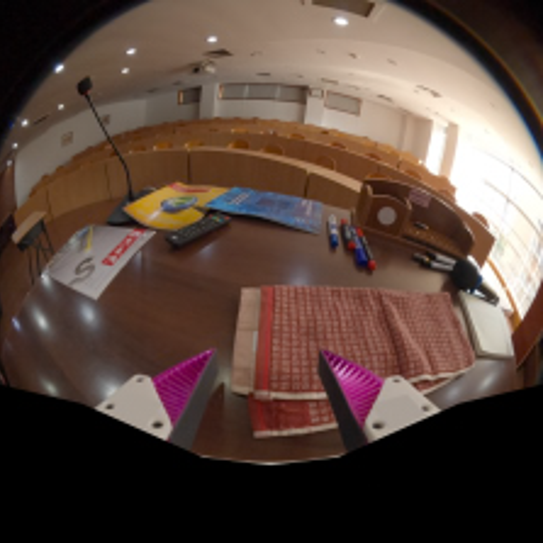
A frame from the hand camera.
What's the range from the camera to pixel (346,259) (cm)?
roughly 40 centimetres
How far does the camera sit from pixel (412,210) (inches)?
roughly 20 inches
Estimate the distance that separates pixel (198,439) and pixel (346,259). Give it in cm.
roughly 38 centimetres
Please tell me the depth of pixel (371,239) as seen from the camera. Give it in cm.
roughly 47 centimetres
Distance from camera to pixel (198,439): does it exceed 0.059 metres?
yes
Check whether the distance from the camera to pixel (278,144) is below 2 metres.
no
